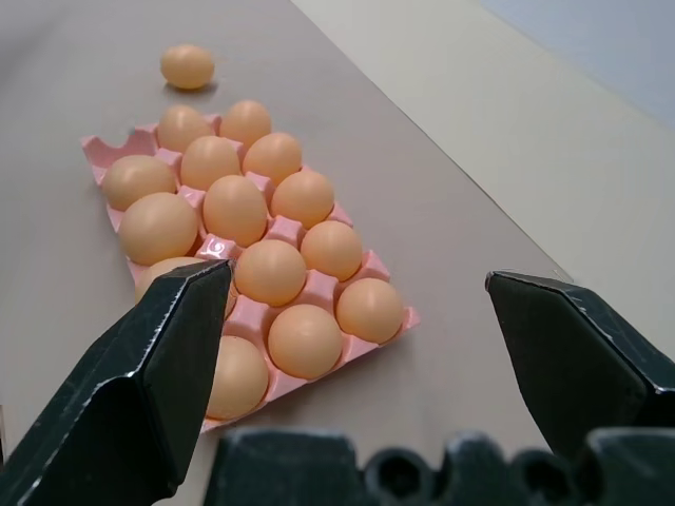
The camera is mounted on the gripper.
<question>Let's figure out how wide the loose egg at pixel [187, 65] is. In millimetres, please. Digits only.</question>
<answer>50</answer>
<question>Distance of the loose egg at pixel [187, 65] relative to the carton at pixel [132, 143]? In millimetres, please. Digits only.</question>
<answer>119</answer>
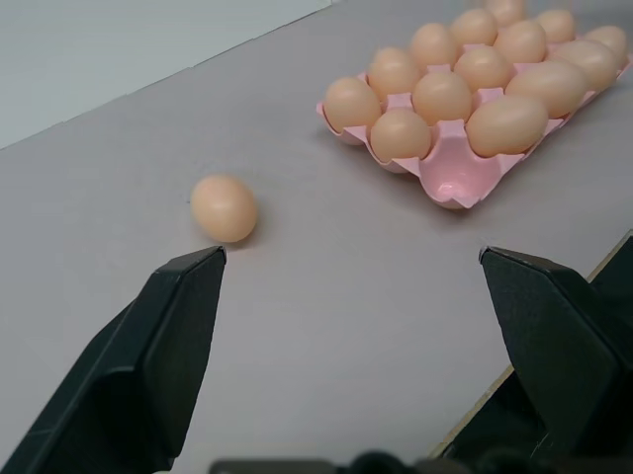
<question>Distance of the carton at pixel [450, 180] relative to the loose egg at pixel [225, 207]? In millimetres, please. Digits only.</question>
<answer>148</answer>
